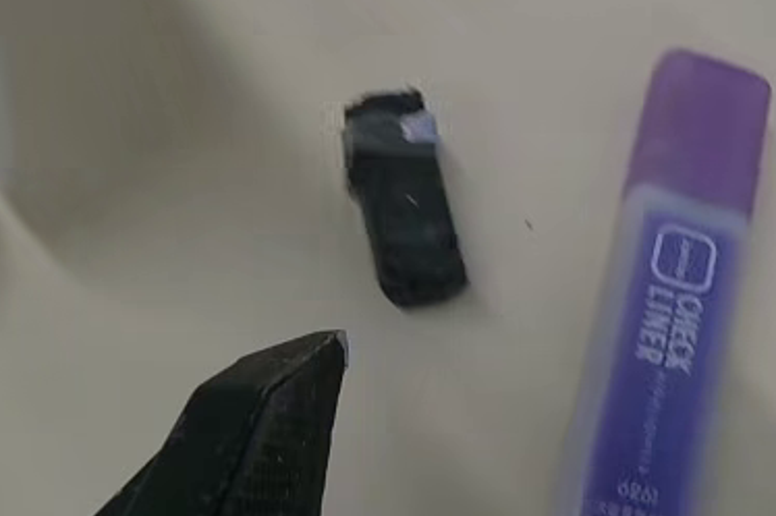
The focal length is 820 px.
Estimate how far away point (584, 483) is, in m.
0.143
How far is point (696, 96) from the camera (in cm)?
17.5
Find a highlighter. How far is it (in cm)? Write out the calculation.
Location: (669, 334)
Edges: (592, 331), (722, 351)
Apparent size = sqrt((722 - 592)**2 + (351 - 331)**2) = 132 px
Actual size ~ 2.5 cm
Depth = focal length * actual size / apparent size = 820 * 2.5 / 132 = 15.5 cm
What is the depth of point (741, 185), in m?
0.171
